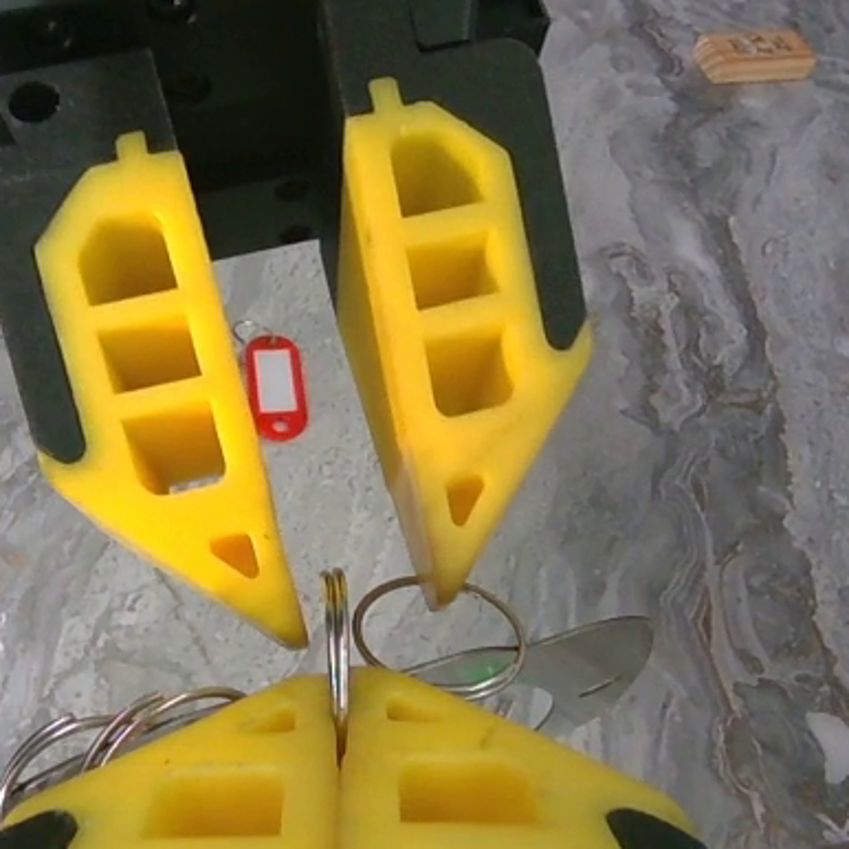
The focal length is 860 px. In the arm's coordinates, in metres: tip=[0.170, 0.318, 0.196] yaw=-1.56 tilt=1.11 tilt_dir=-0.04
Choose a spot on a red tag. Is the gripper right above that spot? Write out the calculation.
Red tag: pixel (278, 388)
Where the gripper would land: below the picture
Offset right in the picture ≈ -0.003 m
Offset up in the picture ≈ 0.180 m
Picture right, in the arm's axes = (cos(yaw), sin(yaw)) = (cos(-1.56), sin(-1.56)) = (0.011, -1.000)
Picture up, in the arm's axes = (-sin(yaw), cos(yaw)) = (1.000, 0.011)
Move = offset right × picture right + offset up × picture up = -0.003 × (0.011, -1.000) + 0.180 × (1.000, 0.011) = (0.180, 0.005) m
Target = tip + move = (0.170, 0.318) + (0.180, 0.005) = (0.350, 0.323) m
Distance to move = √(0.180² + 0.005²) = 0.180 m
Lined up (within 0.02 m)? 0.180 ≥ 0.02, so no
